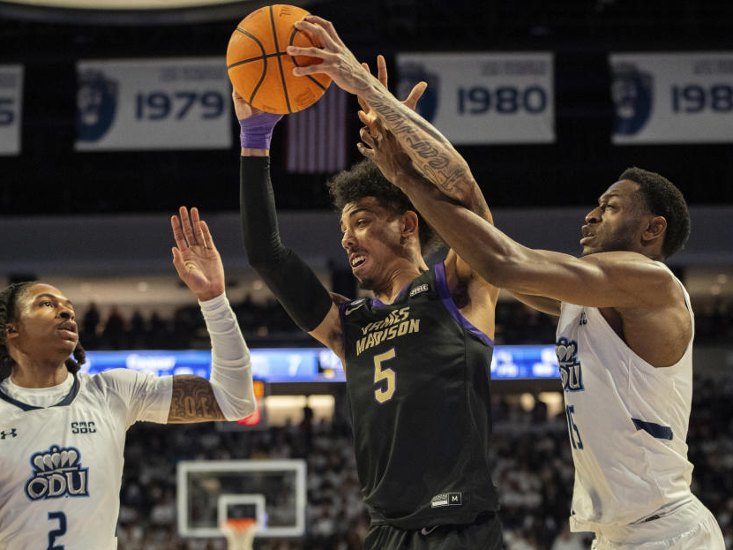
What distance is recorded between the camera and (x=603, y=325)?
11.1 ft

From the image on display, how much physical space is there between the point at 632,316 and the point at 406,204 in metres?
1.08

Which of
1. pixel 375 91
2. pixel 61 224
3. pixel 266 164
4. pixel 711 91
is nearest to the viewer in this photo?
pixel 375 91

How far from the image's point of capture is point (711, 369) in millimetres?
19932

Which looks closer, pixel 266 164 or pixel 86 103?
pixel 266 164

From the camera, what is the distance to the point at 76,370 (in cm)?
421

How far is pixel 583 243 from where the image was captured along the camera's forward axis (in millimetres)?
3604

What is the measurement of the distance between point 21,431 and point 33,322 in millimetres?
493

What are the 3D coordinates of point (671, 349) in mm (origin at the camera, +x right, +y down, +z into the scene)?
(1124, 273, 3299)

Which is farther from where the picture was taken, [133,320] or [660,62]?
[133,320]

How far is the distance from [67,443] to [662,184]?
268 centimetres

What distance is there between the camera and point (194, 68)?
13.2 metres

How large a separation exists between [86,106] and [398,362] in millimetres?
10994

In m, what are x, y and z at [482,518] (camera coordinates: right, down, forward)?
(0.41, 0.87, 3.17)

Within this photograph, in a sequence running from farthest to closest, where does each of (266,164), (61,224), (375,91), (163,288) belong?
(163,288) > (61,224) > (266,164) > (375,91)

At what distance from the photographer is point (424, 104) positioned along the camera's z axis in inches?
507

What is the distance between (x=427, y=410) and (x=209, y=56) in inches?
432

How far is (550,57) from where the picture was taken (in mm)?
12737

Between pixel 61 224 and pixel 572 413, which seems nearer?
pixel 572 413

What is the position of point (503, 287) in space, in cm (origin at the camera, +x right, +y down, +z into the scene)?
(48, 4, 315)

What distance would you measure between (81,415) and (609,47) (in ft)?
39.2

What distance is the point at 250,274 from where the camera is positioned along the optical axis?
20.6 metres

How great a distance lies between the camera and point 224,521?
37.3ft
